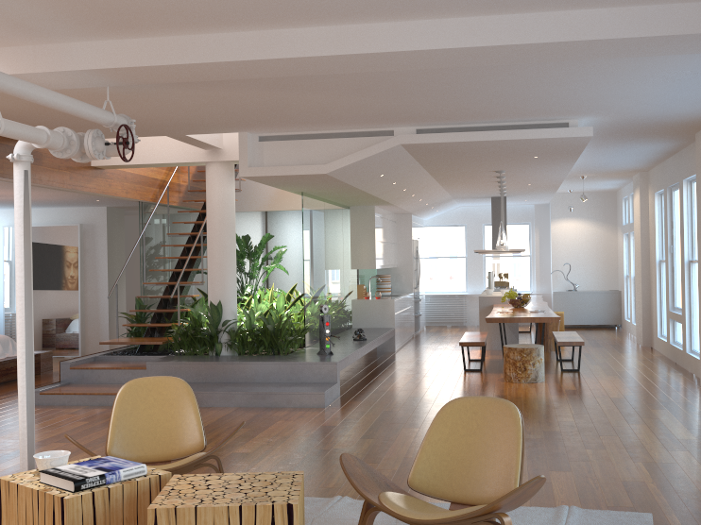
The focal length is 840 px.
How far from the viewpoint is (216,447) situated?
4.45 metres

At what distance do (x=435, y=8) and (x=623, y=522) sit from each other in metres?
2.95

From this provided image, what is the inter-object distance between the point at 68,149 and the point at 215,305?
160 inches

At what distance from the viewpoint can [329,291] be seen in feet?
37.8

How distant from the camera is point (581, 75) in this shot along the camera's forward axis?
5.92m

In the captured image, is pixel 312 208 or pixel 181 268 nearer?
pixel 312 208

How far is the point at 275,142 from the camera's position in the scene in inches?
331

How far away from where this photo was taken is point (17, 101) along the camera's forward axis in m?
6.62

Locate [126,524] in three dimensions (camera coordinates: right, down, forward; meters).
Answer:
(-0.91, 1.07, 3.44)

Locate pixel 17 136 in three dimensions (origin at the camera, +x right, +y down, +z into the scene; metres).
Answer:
(-2.04, -0.77, 5.21)

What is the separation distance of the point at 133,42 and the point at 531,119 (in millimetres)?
3997

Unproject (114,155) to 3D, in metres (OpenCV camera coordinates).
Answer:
(-1.71, -0.78, 6.13)

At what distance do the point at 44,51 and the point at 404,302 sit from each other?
9.50 metres

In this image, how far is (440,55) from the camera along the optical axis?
16.3 feet

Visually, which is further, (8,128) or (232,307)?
(232,307)

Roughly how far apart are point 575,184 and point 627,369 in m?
5.35

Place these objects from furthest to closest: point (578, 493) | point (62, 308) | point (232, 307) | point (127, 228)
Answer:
1. point (127, 228)
2. point (62, 308)
3. point (232, 307)
4. point (578, 493)

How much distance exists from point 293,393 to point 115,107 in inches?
124

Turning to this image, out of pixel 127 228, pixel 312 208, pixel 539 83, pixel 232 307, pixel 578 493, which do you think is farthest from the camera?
pixel 127 228

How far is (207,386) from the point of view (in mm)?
8644

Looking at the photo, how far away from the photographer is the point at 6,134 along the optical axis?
511 centimetres

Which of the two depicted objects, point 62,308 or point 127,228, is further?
point 127,228

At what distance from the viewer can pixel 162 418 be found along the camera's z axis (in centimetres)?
495
